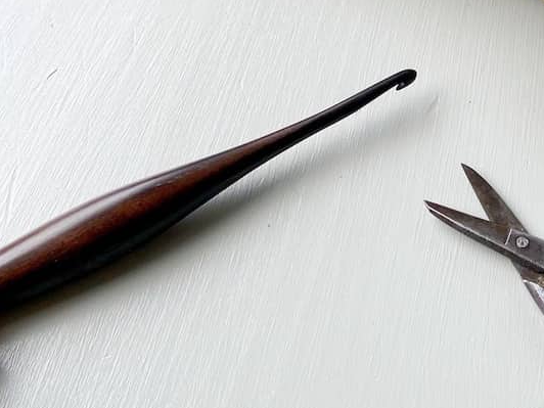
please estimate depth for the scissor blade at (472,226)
I'd estimate 39.7 cm.

